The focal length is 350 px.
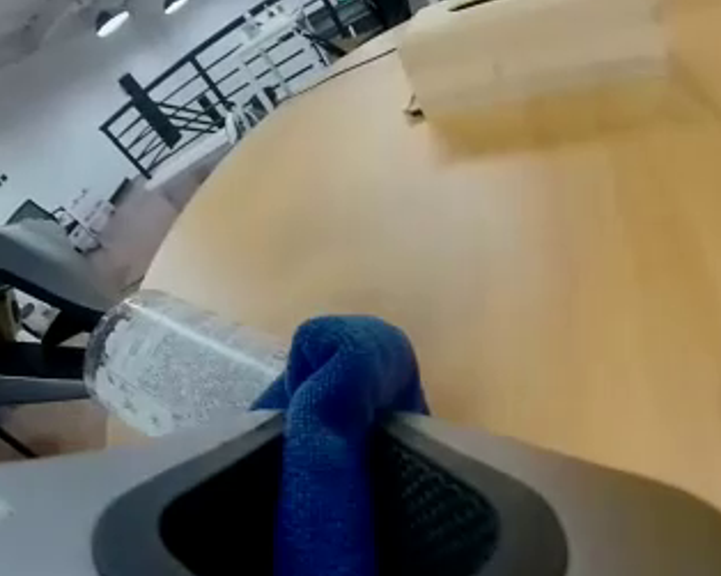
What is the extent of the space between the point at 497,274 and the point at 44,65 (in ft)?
17.003

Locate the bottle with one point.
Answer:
(177,363)

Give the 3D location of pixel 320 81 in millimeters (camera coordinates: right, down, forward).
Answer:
(-71, -375, 562)

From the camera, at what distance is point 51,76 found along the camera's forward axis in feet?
9.027

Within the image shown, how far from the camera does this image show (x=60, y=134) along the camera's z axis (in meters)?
3.002

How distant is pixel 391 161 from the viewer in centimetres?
30.2

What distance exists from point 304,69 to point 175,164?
1.633m

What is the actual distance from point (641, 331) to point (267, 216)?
326 mm

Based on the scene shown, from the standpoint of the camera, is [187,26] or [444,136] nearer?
[444,136]

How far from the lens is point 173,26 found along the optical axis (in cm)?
328.4

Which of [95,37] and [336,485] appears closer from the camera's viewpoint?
[336,485]

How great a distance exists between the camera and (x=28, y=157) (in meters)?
2.771

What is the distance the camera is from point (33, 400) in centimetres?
14.0

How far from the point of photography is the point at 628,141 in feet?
0.624

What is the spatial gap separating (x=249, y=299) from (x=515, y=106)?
0.283 meters

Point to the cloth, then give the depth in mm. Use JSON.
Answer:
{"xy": [324, 515], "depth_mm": 81}

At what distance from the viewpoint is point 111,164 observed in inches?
138.87

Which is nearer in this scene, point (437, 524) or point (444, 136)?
point (437, 524)

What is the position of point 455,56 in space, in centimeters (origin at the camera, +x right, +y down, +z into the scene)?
(8.6, -20.0, 25.9)
